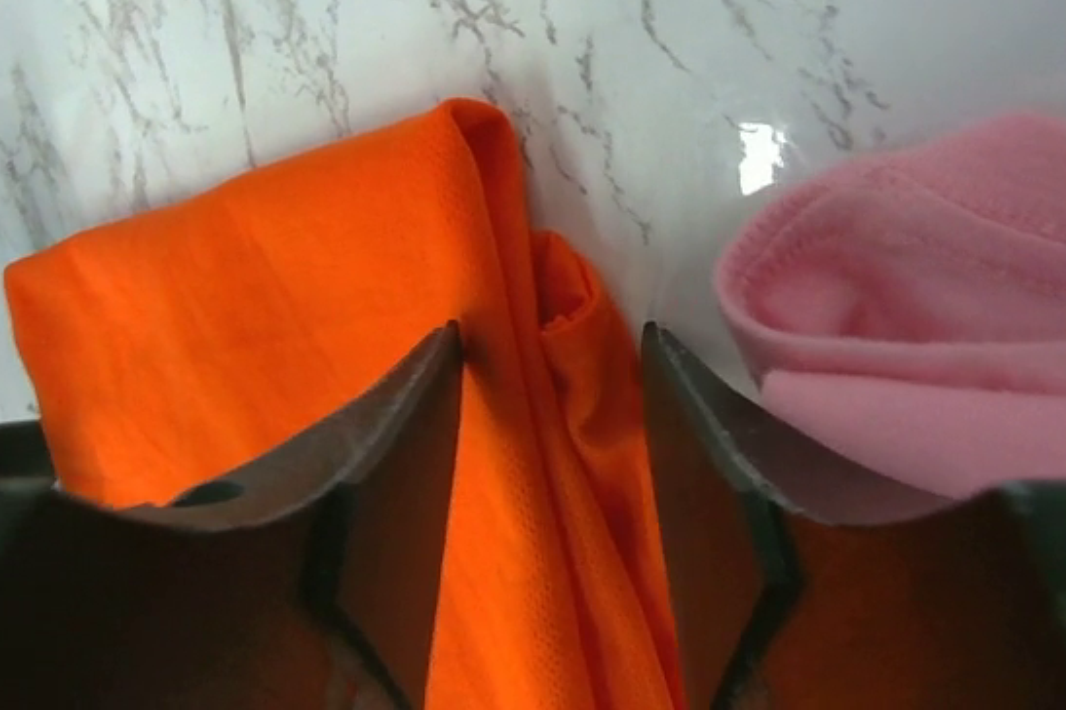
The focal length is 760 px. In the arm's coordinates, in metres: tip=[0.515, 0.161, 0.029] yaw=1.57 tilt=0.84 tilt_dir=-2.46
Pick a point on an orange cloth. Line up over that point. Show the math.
Orange cloth: at (190, 330)
Going straight down, the gripper lands at: (551, 350)
Gap right in the image ≈ -0.121 m
Gap up in the image ≈ -0.019 m (as if seen from straight overhead; perspective puts the point's pixel above the landing spot)
Image right, in the arm's axes = (cos(yaw), sin(yaw)) = (cos(1.57), sin(1.57)) = (0.001, 1.000)
Image up, in the arm's axes = (-sin(yaw), cos(yaw)) = (-1.000, 0.001)
Move = gap right × image right + gap up × image up = -0.121 × (0.001, 1.000) + (-0.019) × (-1.000, 0.001) = (0.019, -0.121) m
New position = tip + move = (0.515, 0.161) + (0.019, -0.121) = (0.534, 0.040) m
Length of the move = √(0.019² + (-0.121)²) = 0.122 m
Lined up to begin with (within 0.02 m)? 0.122 ≥ 0.02, so no
